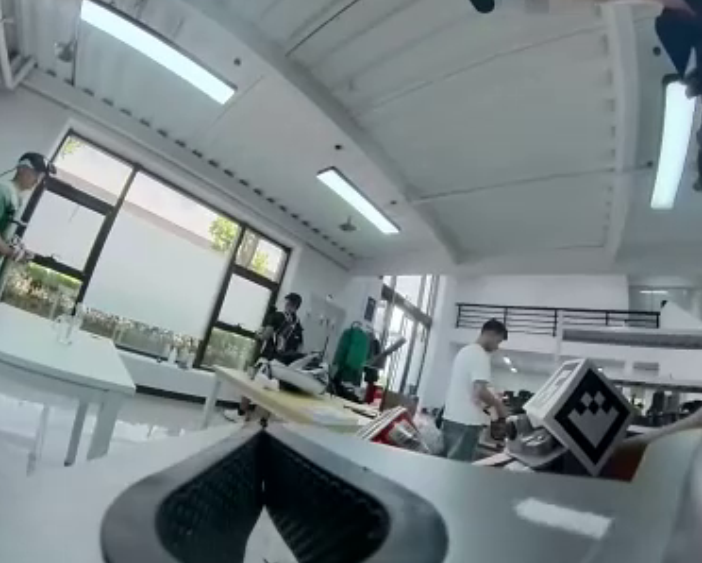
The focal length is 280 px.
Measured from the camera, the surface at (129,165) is 2.51 m away.
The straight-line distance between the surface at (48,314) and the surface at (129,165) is 1.99 m.
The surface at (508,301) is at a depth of 6.55 m.
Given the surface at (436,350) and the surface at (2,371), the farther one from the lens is the surface at (436,350).
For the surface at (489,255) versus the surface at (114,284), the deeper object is the surface at (489,255).
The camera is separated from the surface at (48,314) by 1.86 m.
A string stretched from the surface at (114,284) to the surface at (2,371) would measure 2.77 m.
